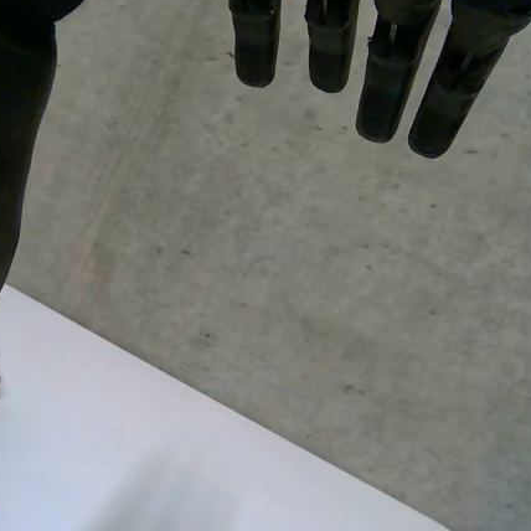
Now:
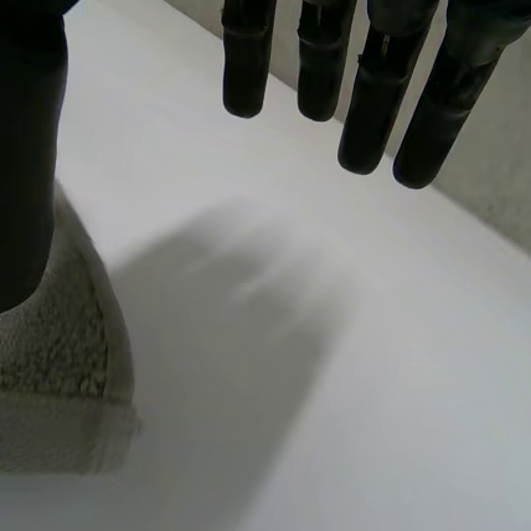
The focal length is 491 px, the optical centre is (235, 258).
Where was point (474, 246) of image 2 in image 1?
[299, 480]
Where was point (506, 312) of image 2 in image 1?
out of view
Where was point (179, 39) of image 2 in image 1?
[35, 338]
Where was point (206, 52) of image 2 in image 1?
[60, 345]
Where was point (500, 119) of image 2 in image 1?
[299, 372]
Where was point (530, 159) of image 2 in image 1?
[326, 399]
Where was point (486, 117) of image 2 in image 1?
[290, 371]
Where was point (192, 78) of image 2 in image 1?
[50, 384]
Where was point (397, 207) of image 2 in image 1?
[234, 463]
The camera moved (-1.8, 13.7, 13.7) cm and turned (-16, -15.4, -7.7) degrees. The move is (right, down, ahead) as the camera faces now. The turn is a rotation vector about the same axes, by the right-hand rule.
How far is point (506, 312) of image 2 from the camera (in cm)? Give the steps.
In image 1: out of view, so can't triangulate
Depth by eye ≈ 43.6 cm
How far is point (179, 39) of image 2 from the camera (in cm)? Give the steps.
In image 1: (35, 338)
Lens distortion: small
Corrected for the turn = (35, 338) rotated by (16, 15.4, 7.7) degrees = (178, 182)
Shift in y = 182 - 39 = 143 px
Pixels from centre = 182 - 258 = -76 px
Depth = (focal length * move down - pixels from centre * move ahead) / shift = (491 * 13.7 - (-76) * 13.7) / 143 = (6726.7 - (-1041.2)) / 143 = 7767.9 / 143 = 54.3 cm
